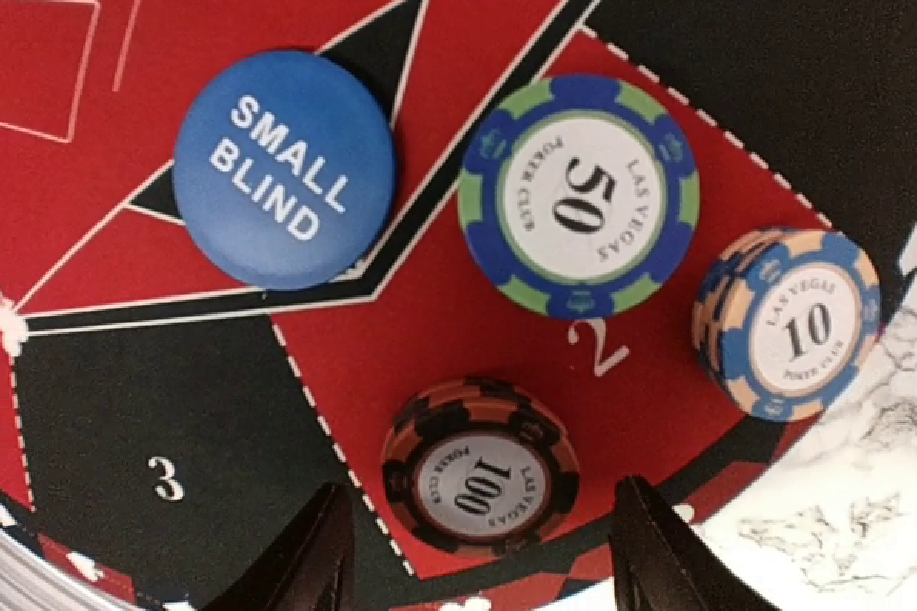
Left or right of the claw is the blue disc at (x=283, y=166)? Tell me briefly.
Confirmed: left.
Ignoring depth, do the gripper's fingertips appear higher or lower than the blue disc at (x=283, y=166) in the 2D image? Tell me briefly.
In the 2D image, the gripper's fingertips appear lower than the blue disc at (x=283, y=166).
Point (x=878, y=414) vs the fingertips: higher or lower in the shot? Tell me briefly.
Point (x=878, y=414) is higher in the shot.
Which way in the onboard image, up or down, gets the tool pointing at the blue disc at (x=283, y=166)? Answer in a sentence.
Shift up, then it points at the blue disc at (x=283, y=166).
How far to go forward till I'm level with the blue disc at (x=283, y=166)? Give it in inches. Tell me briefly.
Around 1.3 inches to go.
